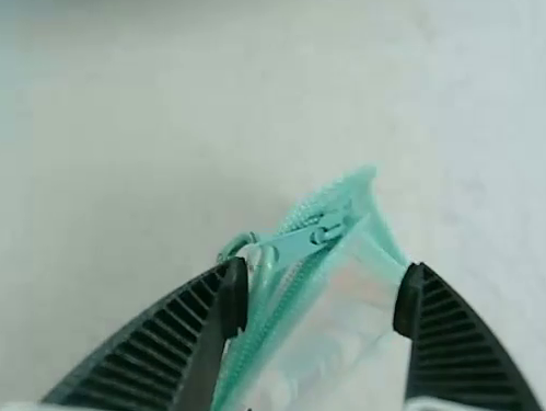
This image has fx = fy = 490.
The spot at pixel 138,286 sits 36.8 cm from the camera.
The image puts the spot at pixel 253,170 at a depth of 37.0 cm.
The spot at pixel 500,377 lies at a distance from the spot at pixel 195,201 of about 30.6 cm.
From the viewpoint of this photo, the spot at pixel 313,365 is 33.1 cm away.
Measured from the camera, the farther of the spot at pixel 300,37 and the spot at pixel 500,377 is the spot at pixel 300,37.
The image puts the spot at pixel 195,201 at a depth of 37.4 cm.
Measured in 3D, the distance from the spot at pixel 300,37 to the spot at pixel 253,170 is 11.2 cm.
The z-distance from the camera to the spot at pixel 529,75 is 34.4 cm.
